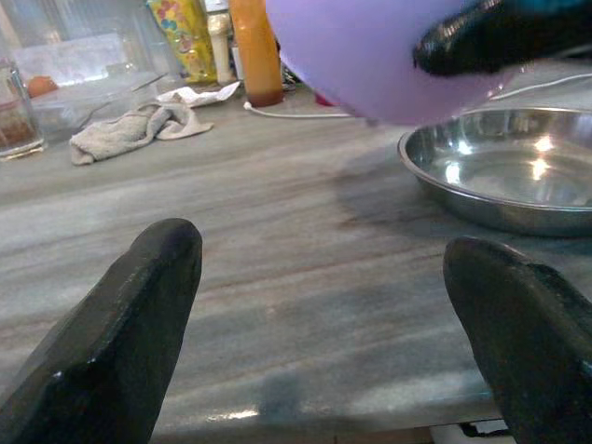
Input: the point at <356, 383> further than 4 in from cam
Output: Yes.
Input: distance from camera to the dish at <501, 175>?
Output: It's about 9.9 in away.
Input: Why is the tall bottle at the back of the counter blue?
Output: The tall bottle at the back is actually orange, not blue.
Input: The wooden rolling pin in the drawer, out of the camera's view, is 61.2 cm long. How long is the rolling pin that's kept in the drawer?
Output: 61.2 cm
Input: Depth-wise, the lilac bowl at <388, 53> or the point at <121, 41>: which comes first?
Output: The nearer one is the lilac bowl at <388, 53>.
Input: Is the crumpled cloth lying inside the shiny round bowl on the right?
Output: No, the cloth is lying on the countertop over on the left.
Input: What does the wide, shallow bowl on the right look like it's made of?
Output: It looks like it's made of shiny metal, probably stainless steel.
